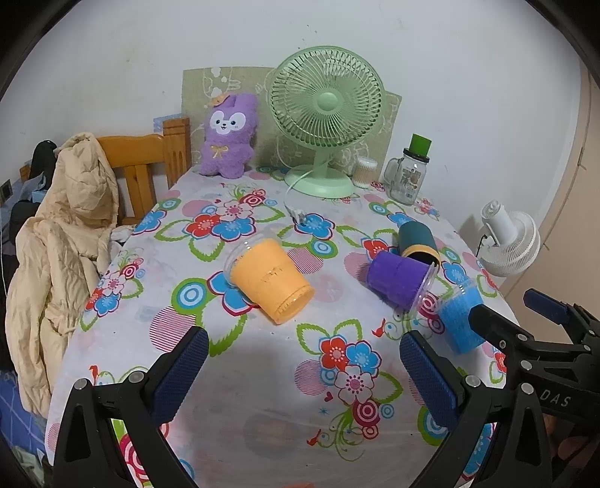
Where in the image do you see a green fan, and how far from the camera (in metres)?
[325, 112], 0.341 metres

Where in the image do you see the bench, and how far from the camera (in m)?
(142, 169), 0.525 m

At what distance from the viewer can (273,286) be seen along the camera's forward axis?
8.67 inches

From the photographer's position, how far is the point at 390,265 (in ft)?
0.885

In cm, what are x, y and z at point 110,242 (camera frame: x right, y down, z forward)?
(-53.9, -5.5, 48.0)

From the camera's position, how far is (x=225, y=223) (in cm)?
37.3

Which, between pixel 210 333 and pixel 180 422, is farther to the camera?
pixel 210 333

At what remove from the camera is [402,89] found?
46.1 cm

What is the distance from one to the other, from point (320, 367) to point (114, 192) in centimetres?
77.0

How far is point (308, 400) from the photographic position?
0.612 ft

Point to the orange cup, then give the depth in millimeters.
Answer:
(270, 280), 222 millimeters

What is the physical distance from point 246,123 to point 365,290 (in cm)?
45.3

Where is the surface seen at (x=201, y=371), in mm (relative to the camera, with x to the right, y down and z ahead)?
(-97, 105, 190)

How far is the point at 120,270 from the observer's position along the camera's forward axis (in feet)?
0.841

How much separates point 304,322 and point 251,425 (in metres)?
0.128

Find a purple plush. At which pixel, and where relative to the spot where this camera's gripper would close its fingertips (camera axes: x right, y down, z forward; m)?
(227, 135), offset (-0.172, -0.326, 0.325)

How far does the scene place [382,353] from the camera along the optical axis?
0.765 ft

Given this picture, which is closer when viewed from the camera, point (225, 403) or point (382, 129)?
point (225, 403)

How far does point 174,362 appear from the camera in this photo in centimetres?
7.5

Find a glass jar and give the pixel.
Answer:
(408, 173)

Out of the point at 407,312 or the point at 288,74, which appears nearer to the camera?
the point at 407,312

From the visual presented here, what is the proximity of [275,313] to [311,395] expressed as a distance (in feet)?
0.287
